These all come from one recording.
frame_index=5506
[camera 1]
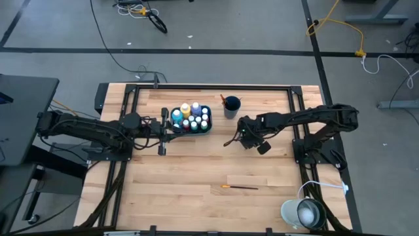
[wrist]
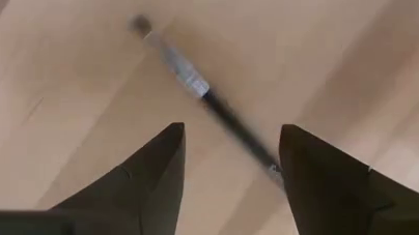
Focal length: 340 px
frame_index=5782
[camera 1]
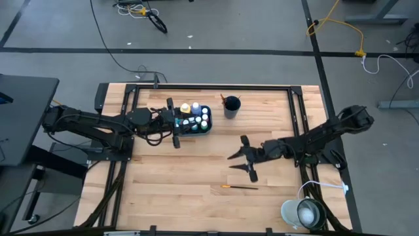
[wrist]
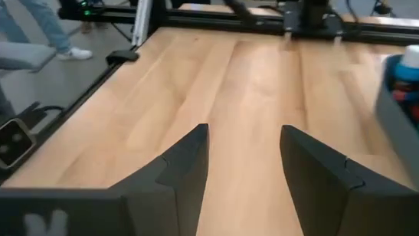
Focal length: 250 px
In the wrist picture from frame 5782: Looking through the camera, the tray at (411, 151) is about 266 mm away.
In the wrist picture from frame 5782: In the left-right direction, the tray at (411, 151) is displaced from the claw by 191 mm right.
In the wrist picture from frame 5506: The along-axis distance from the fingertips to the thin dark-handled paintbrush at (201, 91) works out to 30 mm.
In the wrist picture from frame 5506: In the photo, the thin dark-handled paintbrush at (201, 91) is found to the left of the gripper.
